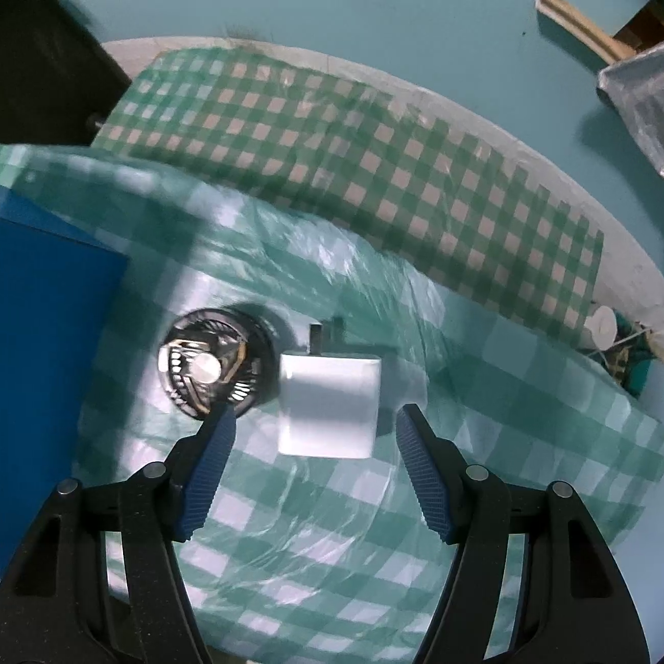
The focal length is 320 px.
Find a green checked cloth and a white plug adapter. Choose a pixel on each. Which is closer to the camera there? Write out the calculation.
Green checked cloth: at (378, 511), depth ≈ 17.0 cm
White plug adapter: at (329, 403), depth ≈ 14.3 cm
Compare the depths: 14.3 < 17.0
Closer: white plug adapter
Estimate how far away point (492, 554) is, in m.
0.044
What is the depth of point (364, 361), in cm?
14.2
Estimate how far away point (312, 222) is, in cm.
16.6
